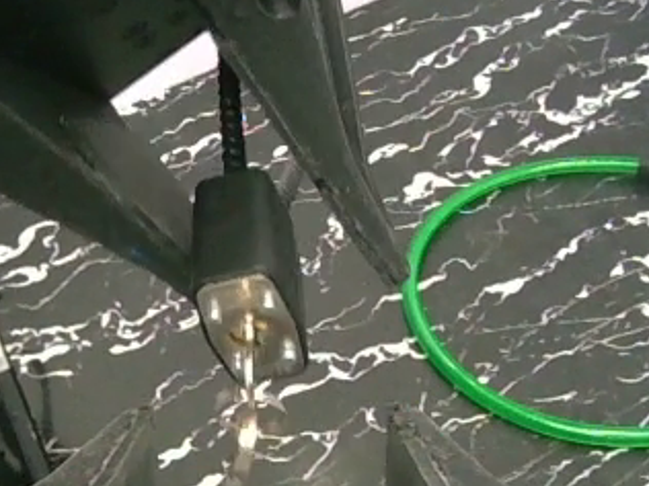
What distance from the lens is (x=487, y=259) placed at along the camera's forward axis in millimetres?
679

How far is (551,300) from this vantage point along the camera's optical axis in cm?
64.6

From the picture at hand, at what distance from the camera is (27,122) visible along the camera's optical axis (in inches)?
6.42

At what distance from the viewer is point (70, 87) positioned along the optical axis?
201 millimetres

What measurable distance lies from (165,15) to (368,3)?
0.765 m

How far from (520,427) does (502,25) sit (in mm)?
447

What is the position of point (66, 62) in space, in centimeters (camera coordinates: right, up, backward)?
(-5.6, 3.9, -19.2)

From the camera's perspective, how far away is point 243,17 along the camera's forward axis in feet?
0.536

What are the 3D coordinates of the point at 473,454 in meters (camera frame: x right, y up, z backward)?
(0.095, -0.136, -0.568)

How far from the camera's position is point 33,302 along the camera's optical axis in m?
0.697

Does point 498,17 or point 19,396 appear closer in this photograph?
point 19,396

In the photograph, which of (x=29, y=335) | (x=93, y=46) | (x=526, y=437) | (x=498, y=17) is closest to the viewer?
(x=93, y=46)

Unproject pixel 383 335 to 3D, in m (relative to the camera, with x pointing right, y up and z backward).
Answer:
(0.041, -0.067, -0.640)

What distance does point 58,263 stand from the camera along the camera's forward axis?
2.372 ft

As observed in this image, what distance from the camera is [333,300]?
2.189 feet

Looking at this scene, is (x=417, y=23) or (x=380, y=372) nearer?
(x=380, y=372)

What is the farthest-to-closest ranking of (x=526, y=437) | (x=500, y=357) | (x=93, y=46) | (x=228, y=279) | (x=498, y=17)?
1. (x=498, y=17)
2. (x=500, y=357)
3. (x=526, y=437)
4. (x=93, y=46)
5. (x=228, y=279)

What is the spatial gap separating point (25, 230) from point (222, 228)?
62.4 cm

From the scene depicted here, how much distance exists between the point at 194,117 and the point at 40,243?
0.621ft

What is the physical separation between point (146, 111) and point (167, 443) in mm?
370

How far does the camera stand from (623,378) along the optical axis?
0.595 meters

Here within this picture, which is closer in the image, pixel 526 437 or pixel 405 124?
pixel 526 437

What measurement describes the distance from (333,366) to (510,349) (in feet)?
0.403
